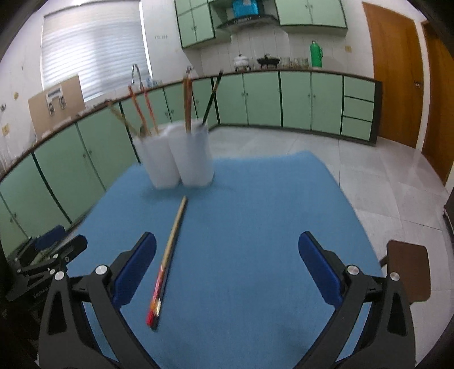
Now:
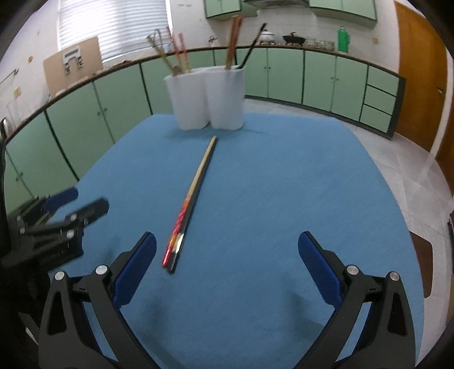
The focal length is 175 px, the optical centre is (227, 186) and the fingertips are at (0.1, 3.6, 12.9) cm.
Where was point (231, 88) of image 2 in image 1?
[194, 149]
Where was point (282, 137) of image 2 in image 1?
[250, 190]
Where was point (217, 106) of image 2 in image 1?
[184, 166]
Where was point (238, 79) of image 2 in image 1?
[200, 140]
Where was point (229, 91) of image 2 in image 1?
[193, 152]
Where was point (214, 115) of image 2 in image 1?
[183, 174]
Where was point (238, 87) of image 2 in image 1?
[201, 147]
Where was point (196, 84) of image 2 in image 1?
[162, 147]
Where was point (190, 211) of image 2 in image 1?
[164, 280]
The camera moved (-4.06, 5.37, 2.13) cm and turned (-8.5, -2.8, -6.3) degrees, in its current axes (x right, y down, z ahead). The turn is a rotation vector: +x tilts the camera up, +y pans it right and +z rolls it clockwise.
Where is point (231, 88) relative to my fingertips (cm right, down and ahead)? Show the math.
In image 1: (194, 149)
Lens distortion: too large to triangulate
Depth by eye: about 26.5 cm
Right of the camera: about 0.7 cm
Down from the camera: about -16.8 cm
Offset = (right, down, depth) - fingertips = (0.7, -16.8, 26.5) - (0.1, 3.6, 12.9) = (0.6, -20.4, 13.6) cm
If I closed now, would that point be between the fingertips? no
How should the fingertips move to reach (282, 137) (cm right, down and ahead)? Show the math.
In image 1: (250, 190)
Lens distortion: too large to triangulate
Depth by eye: about 29.9 cm
Right of the camera: about 10.0 cm
Down from the camera: about -8.8 cm
Offset = (right, down, depth) - fingertips = (10.0, -8.8, 29.9) - (0.1, 3.6, 12.9) = (9.9, -12.4, 17.0) cm
If I closed now, would that point be between the fingertips? no
